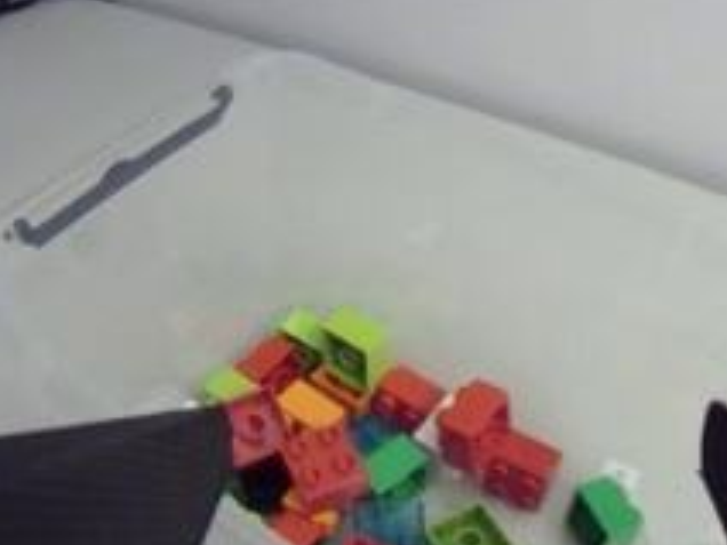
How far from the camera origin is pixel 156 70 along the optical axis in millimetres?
700

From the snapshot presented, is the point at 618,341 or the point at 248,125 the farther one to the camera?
the point at 248,125

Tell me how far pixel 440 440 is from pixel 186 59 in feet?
1.621

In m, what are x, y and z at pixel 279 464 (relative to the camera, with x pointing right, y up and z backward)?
(-0.041, -0.090, -0.359)

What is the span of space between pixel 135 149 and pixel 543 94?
377 mm

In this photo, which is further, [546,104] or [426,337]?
[546,104]

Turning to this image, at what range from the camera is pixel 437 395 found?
38.8 cm

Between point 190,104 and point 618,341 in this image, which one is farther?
point 190,104

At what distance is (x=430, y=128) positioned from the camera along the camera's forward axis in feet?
1.036

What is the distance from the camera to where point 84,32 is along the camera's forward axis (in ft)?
2.503

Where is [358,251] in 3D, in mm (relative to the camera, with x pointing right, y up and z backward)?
(-3, 10, -379)

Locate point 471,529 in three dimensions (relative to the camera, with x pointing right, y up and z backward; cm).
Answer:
(4.8, -12.2, -35.2)

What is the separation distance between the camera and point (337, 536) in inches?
13.69

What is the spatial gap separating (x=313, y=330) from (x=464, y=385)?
0.100m

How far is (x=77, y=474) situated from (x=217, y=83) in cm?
29.7

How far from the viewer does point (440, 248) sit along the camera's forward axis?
34.4 cm

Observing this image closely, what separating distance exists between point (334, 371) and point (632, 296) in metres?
0.173

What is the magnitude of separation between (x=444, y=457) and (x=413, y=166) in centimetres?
13.8

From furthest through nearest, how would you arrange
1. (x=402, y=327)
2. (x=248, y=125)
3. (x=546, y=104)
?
(x=546, y=104) → (x=402, y=327) → (x=248, y=125)

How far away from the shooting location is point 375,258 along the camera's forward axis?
0.374m

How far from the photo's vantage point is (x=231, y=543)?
0.630 feet

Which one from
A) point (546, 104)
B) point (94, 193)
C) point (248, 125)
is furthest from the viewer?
point (546, 104)

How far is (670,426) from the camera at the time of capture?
1.020 feet
